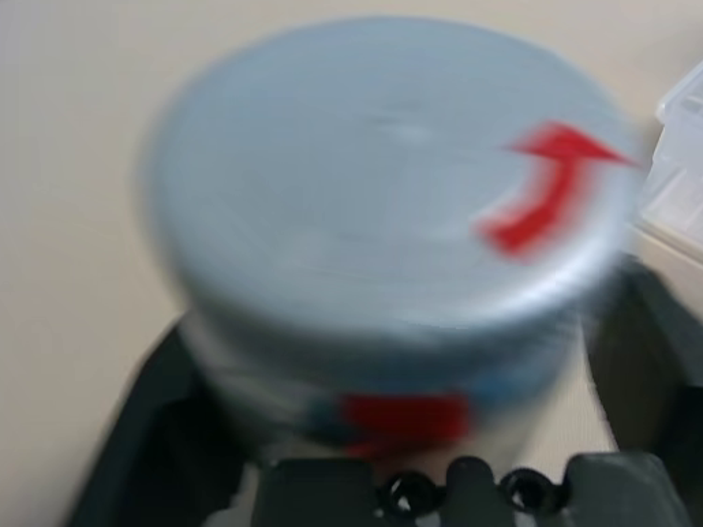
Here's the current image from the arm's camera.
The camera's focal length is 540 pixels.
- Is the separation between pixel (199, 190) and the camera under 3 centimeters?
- No.
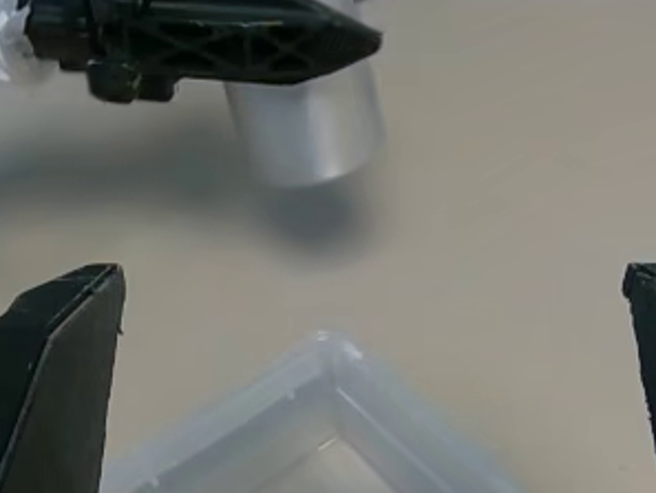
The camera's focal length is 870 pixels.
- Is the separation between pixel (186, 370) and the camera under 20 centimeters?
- No.
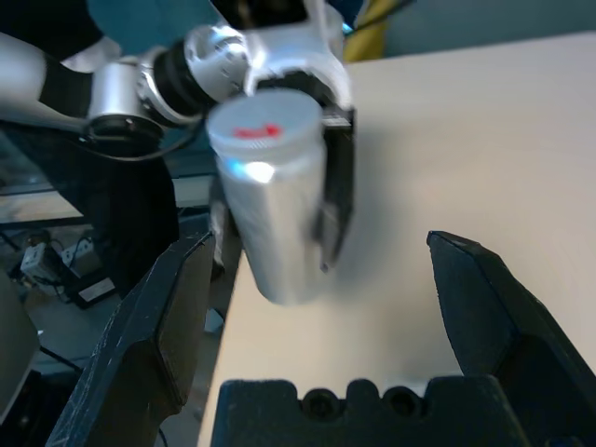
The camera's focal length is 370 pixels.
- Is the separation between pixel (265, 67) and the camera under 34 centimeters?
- Yes.
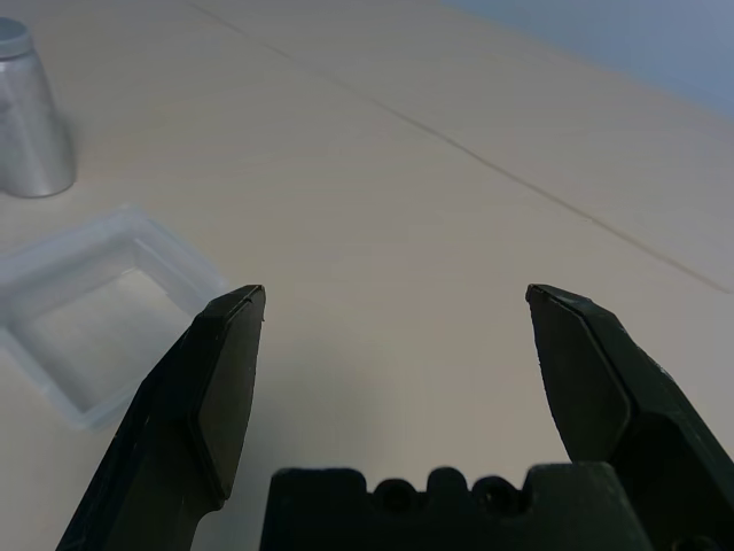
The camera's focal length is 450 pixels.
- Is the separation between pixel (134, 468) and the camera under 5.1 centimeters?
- No.
